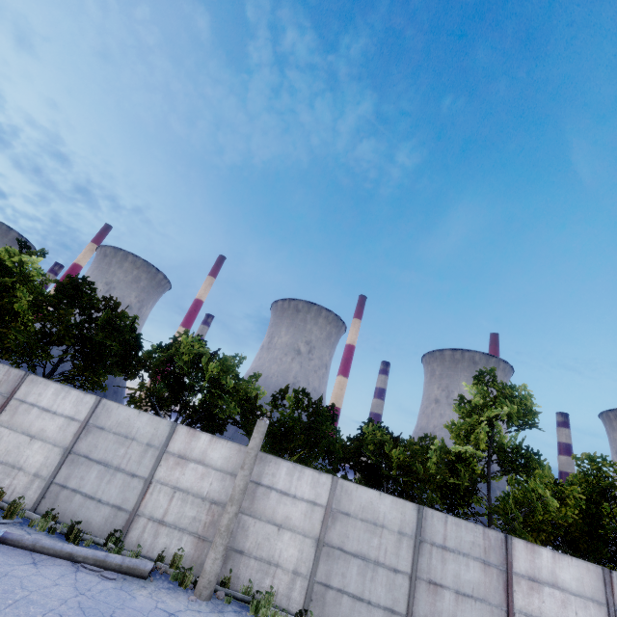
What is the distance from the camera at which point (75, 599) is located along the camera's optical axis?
6.45m

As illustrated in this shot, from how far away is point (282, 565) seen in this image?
30.5ft

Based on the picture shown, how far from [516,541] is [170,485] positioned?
1131cm

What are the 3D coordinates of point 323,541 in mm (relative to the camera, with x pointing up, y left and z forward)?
(-7205, -462, 9547)

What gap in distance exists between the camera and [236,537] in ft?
31.4

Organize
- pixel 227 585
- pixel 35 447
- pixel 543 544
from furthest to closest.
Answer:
1. pixel 543 544
2. pixel 35 447
3. pixel 227 585

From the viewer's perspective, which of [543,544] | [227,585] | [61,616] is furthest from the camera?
[543,544]

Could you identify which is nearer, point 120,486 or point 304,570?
point 304,570

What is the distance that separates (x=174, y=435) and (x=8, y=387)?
6.56 metres

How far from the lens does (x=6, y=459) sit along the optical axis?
406 inches

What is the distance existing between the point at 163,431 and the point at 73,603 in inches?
193

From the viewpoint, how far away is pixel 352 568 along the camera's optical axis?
30.6 ft

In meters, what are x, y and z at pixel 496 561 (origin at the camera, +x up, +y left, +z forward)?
(-7.90, -5.85, 9.62)

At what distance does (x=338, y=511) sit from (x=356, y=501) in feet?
2.09

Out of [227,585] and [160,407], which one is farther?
[160,407]

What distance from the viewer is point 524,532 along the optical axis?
10922 mm

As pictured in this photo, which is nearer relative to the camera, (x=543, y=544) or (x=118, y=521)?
(x=118, y=521)

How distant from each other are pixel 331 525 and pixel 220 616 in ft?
12.1

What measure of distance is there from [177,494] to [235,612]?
363cm

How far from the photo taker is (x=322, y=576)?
9211mm

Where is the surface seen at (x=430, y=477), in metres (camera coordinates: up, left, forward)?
(-7.13, -5.14, 12.99)

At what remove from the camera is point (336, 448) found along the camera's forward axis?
1363 centimetres

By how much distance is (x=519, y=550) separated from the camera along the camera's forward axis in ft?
32.0
